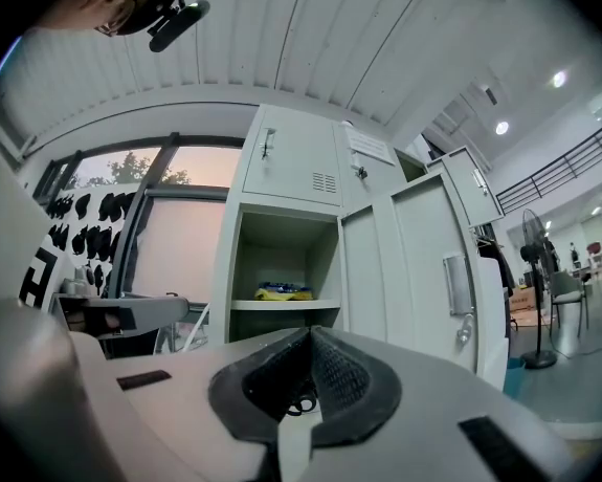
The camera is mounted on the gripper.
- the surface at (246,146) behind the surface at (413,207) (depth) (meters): 0.159
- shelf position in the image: (285,305)
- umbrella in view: no
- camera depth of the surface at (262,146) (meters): 0.432
